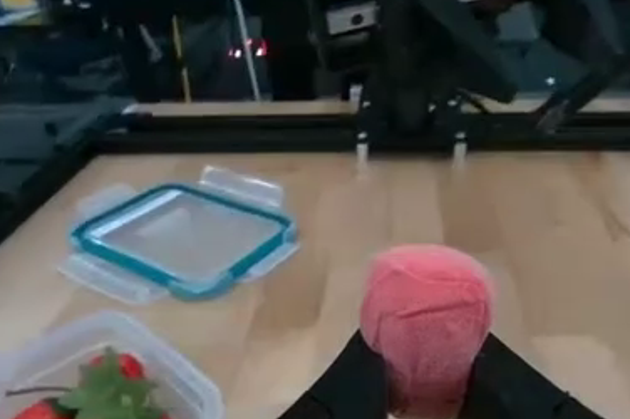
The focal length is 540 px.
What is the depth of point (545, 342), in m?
0.351
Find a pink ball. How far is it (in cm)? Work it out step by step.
Position in the image: (426, 325)
Edges: (402, 417), (442, 246)
Apparent span = sqrt((442 - 402)^2 + (417 - 246)^2) = 176 px
Actual span: about 3.0 cm
Depth = focal length * actual span / apparent span = 540 * 3.0 / 176 = 9.2 cm
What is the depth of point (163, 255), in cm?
43.1
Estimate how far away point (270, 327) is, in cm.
36.6
